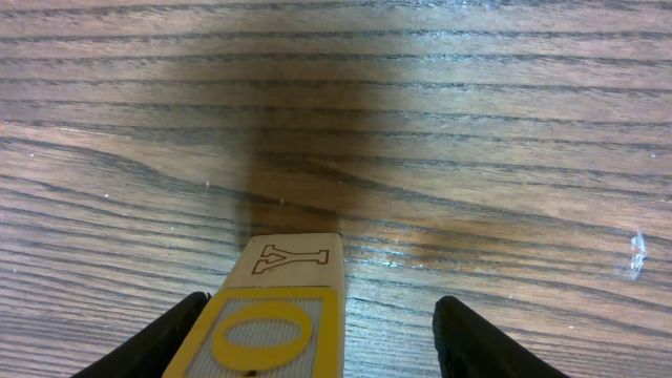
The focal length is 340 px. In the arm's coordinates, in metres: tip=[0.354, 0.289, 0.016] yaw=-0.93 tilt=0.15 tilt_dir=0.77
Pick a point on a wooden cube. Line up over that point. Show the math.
Wooden cube: pixel (280, 321)
Spot straight below the gripper: (334, 273)
Offset right in the picture ≈ -0.010 m
Offset up in the picture ≈ 0.014 m (as if seen from straight overhead; perspective puts the point's pixel below the landing spot)
Picture right, in the arm's axes = (cos(yaw), sin(yaw)) = (cos(-0.93), sin(-0.93)) = (0.598, -0.802)
Picture up, in the arm's axes = (-sin(yaw), cos(yaw)) = (0.802, 0.598)
Move = offset right × picture right + offset up × picture up = -0.010 × (0.598, -0.802) + 0.014 × (0.802, 0.598) = (0.005, 0.016) m
Target = tip + move = (0.354, 0.289) + (0.005, 0.016) = (0.359, 0.305) m
Distance to move = √(0.005² + 0.016²) = 0.017 m
Lined up already (within 0.02 m)? 0.017 < 0.02, so yes
